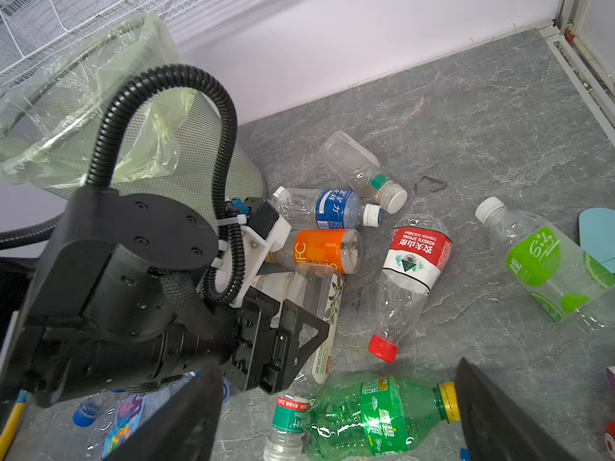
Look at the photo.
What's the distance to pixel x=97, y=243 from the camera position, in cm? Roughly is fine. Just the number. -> 14
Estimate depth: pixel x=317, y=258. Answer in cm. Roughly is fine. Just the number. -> 37
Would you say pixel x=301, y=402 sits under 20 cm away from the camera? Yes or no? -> No.
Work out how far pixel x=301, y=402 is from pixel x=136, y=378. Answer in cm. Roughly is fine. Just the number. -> 18
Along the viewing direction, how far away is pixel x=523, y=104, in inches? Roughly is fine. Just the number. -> 16
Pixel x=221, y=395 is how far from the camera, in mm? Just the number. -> 99
